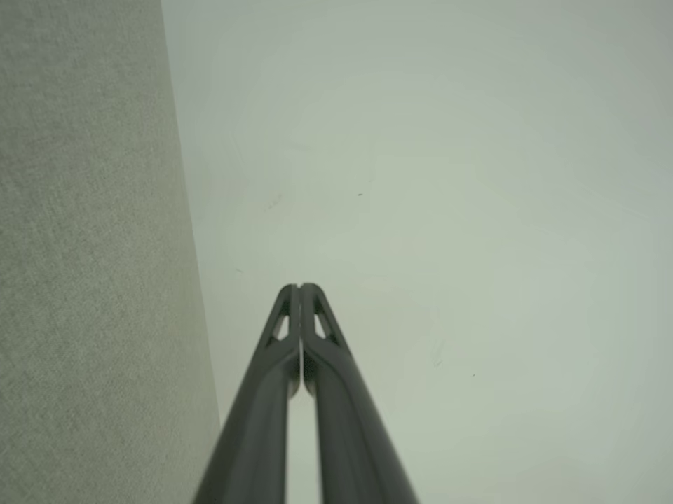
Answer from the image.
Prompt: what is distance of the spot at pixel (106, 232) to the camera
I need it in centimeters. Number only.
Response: 18.7

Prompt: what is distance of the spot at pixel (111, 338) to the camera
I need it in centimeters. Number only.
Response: 19.2

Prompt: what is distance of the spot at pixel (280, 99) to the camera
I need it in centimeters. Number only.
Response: 55.1

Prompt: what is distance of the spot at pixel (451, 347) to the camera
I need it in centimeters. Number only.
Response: 85.7

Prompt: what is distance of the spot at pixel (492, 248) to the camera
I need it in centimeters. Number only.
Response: 72.7

